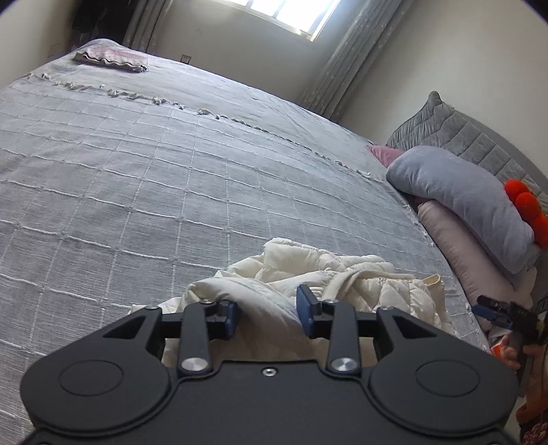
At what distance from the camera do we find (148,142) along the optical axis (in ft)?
1.400

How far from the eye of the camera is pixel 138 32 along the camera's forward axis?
53.42 inches

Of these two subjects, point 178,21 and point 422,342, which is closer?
point 422,342

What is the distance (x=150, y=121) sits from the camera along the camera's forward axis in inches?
19.30

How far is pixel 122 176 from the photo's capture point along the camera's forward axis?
33.4 cm

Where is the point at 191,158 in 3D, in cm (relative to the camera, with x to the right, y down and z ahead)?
(-14.6, -13.7, 45.5)

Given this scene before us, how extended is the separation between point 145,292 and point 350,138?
1.418 m

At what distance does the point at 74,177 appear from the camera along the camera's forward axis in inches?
11.11

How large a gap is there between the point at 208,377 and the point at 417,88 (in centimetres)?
231.3

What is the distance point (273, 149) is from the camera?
67.4 centimetres

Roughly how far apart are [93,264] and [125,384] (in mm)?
236

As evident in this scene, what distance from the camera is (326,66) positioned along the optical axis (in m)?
1.946

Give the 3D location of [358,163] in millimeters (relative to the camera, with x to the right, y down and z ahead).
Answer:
(389, -288, 1022)

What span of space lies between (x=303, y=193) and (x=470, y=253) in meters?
0.651

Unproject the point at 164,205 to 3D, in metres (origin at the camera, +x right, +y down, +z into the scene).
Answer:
(-0.147, -0.036, 0.337)

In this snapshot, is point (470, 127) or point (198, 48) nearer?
point (470, 127)

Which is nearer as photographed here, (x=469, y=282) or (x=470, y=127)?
(x=469, y=282)

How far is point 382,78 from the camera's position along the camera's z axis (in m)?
1.949

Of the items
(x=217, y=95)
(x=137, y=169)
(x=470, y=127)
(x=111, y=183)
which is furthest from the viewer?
(x=470, y=127)

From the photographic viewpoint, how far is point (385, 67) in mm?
1922

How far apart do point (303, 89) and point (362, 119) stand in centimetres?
63.8

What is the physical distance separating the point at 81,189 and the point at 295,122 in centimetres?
91.7

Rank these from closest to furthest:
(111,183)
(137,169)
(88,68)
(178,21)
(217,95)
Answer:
(111,183)
(137,169)
(88,68)
(217,95)
(178,21)
